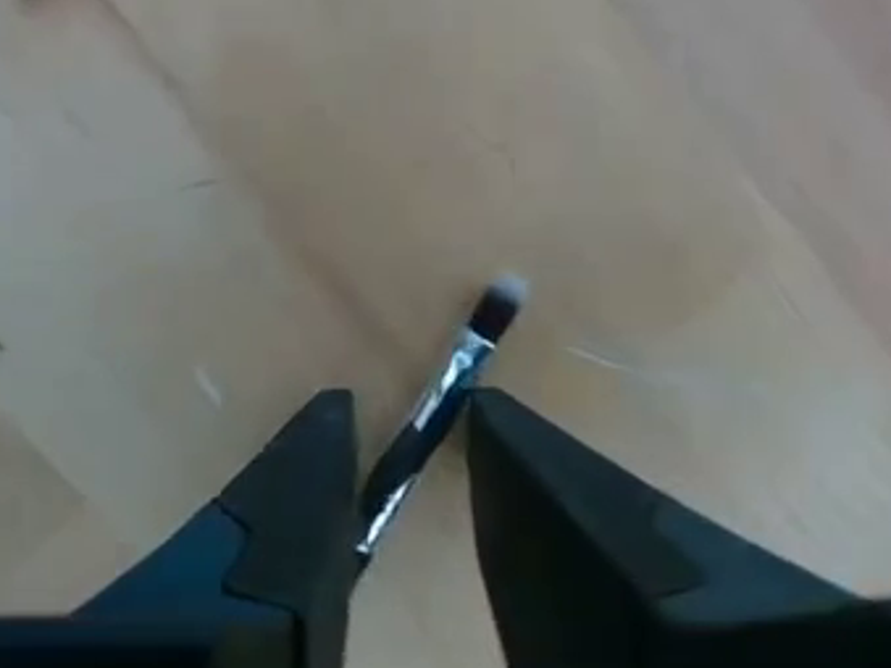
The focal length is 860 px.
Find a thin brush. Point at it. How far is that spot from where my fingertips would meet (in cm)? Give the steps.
Where the fingertips would meet: at (425, 433), depth: about 10.9 cm
Thin brush: at (395, 469), depth: about 10.5 cm
Forward = object depth - fingertip depth = 10.5 - 10.9 = -0.4 cm
Right of the fingertips: about -0.4 cm
Down from the fingertips: about 0.4 cm
Straight-line distance = sqrt(forward^2 + right^2 + down^2) = sqrt((-0.4)^2 + (-0.4)^2 + 0.4^2) = 0.7 cm
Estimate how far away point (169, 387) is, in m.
0.10
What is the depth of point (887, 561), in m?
0.11
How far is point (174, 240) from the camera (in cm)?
10.0
